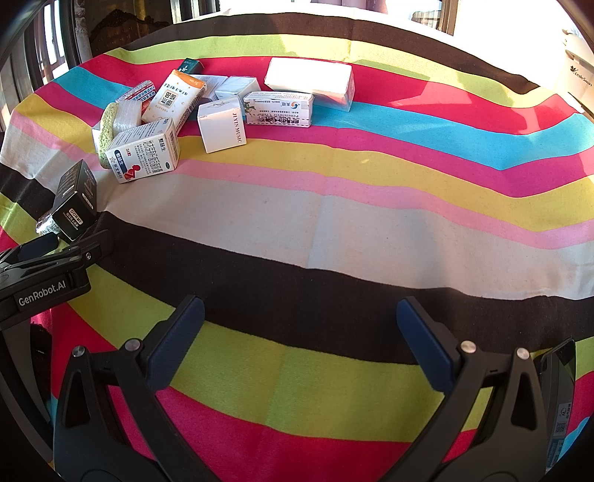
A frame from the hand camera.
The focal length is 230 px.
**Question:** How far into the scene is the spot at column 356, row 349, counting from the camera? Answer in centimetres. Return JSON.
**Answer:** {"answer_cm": 10.9}

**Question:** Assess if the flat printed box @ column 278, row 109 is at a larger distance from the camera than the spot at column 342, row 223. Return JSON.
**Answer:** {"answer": true}

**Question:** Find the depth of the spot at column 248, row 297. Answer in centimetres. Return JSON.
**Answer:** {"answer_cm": 12.7}

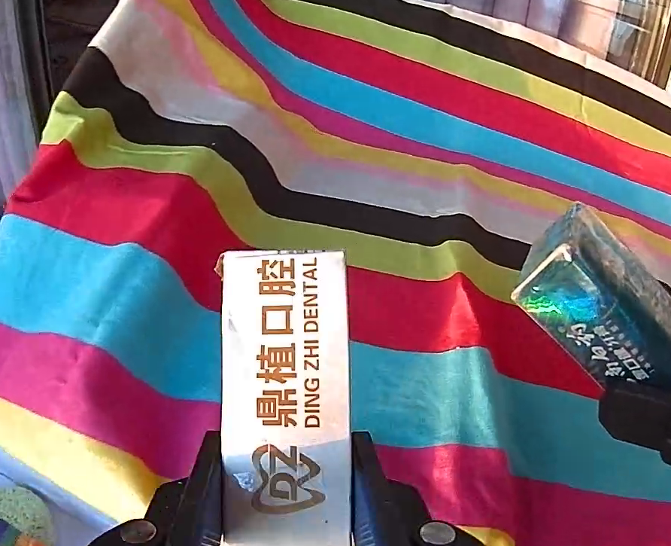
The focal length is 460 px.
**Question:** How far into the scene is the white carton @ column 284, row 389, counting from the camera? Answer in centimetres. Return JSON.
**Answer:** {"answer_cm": 10.9}

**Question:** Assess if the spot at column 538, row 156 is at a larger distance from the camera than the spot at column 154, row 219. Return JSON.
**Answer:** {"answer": true}

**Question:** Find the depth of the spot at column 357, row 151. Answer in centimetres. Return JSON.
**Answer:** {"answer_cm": 44.7}

